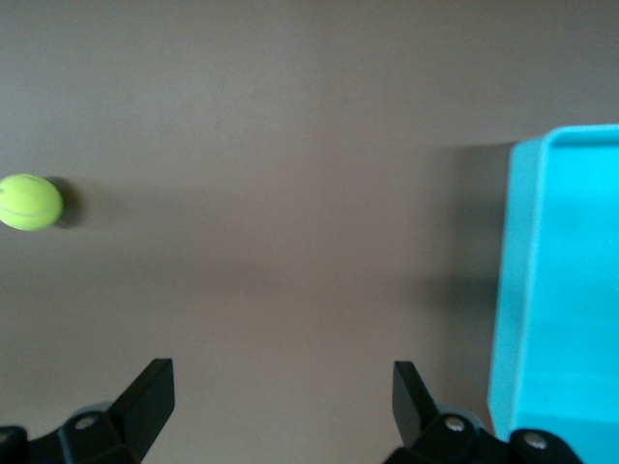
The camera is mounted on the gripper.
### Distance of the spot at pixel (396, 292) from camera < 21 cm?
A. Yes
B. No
B

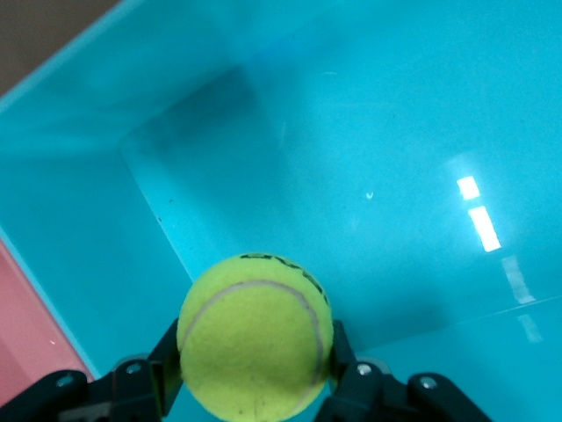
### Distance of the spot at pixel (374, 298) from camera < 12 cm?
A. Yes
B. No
B

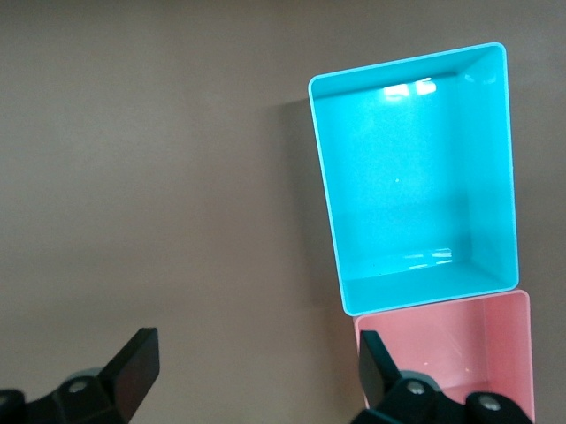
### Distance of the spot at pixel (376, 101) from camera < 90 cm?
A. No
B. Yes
B

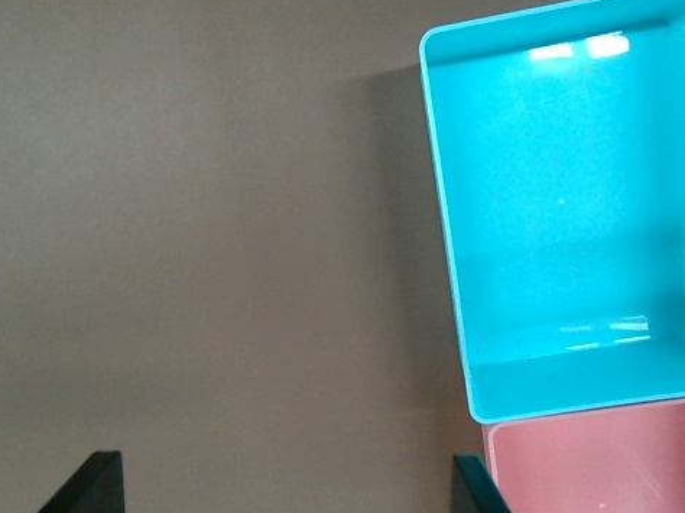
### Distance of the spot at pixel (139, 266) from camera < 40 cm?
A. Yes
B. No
B

